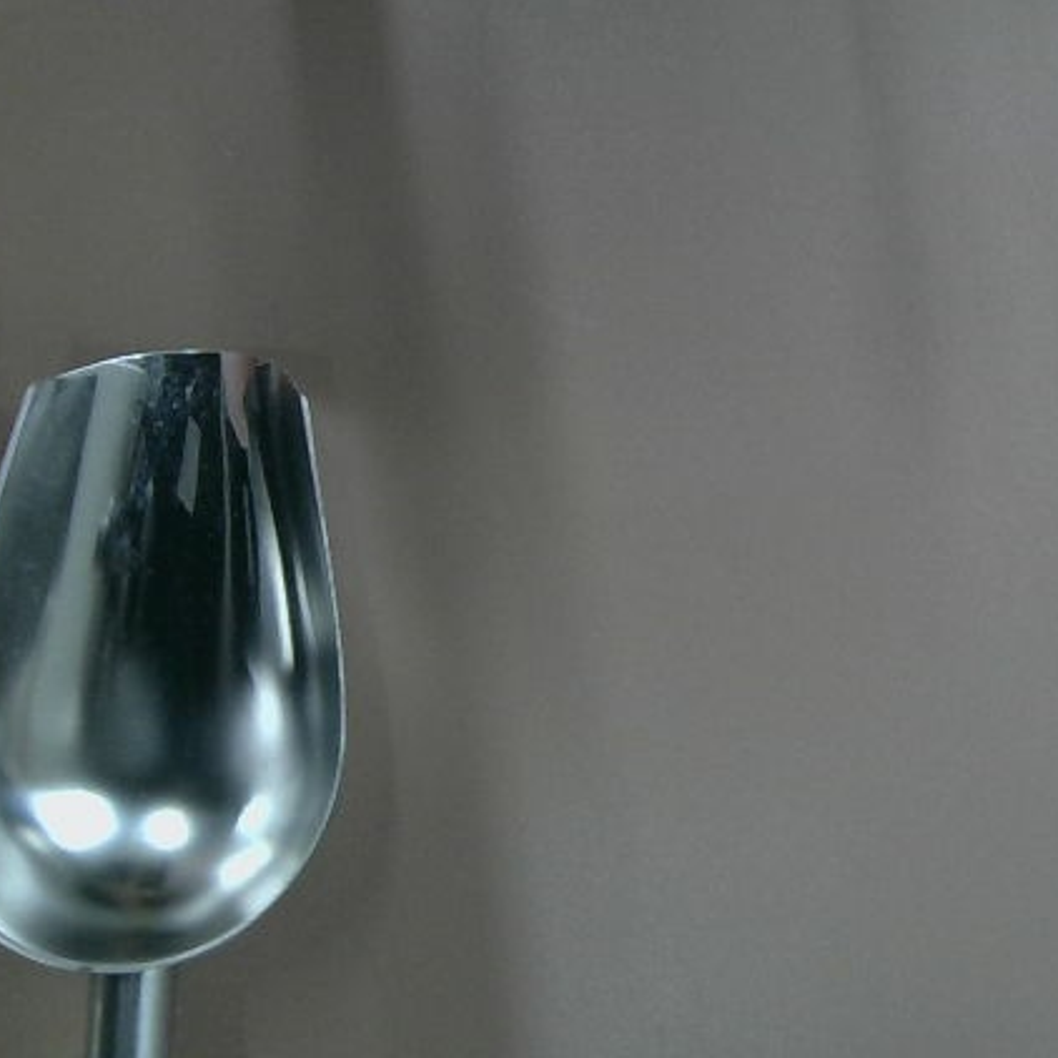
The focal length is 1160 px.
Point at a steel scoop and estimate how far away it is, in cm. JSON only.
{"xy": [139, 658], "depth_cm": 26.5}
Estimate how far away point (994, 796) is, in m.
0.314
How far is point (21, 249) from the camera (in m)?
0.306
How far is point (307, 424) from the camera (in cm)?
30.1
